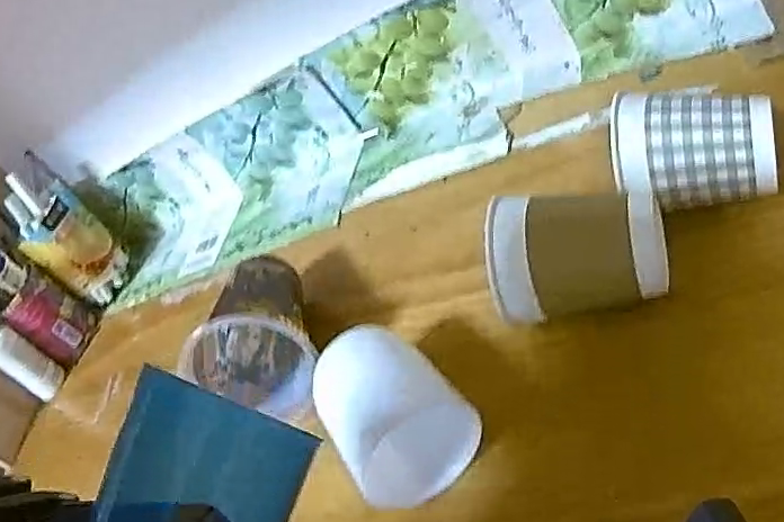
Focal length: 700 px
Pulled directly away from the camera, would the brown-sleeved paper cup at pixel (560, 253) lead the way ahead of the blue cup at pixel (190, 446)?
=> yes
Would an on-camera flash light the brown-sleeved paper cup at pixel (560, 253) less strongly than the blue cup at pixel (190, 446)?
=> yes
If x runs from the photo's left edge rightward, is the white cup at pixel (403, 431)'s x minus the brown-sleeved paper cup at pixel (560, 253)'s x positive?
=> no
If the brown-sleeved paper cup at pixel (560, 253) had been mistakenly moved to exactly where the blue cup at pixel (190, 446) is, which way would it need to go back in the image, right or left?
=> right
With y measured downward from the top of the image, whose center has the lower y number, the brown-sleeved paper cup at pixel (560, 253) or the white cup at pixel (403, 431)?
=> the brown-sleeved paper cup
If this image had been mistakenly mirrored left-to-right, on which side of the white cup at pixel (403, 431) would the blue cup at pixel (190, 446) appear, left or right?
=> right
